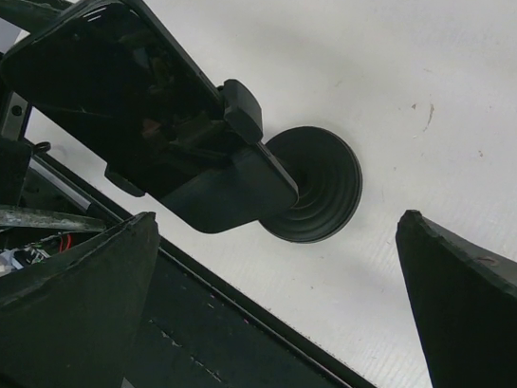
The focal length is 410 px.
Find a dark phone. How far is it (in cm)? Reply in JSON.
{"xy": [101, 70], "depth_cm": 16.7}
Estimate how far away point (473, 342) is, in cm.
8.8
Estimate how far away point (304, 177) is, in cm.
38.3
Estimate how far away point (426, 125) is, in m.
0.364
